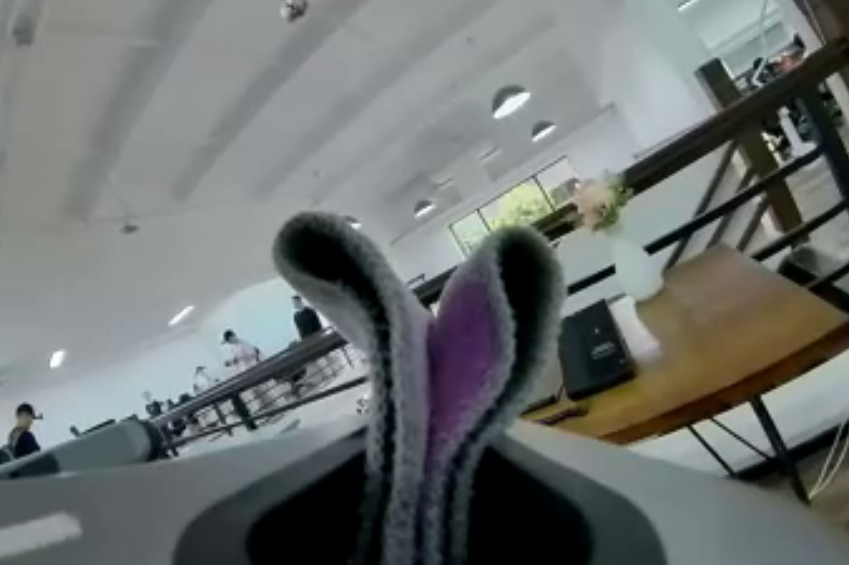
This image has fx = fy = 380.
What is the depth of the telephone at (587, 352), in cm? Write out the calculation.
Actual span ≈ 15.1 cm
Endpoints: (561, 364), (621, 337)
Span in pixels = √((621 - 561)² + (364 - 337)²) = 66 px
Depth = focal length · actual span / span in pixels = 380 · 15.1 / 66 = 86.9 cm
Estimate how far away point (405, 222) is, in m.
7.913
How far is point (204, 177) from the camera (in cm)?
539.4
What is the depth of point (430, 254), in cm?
787.6
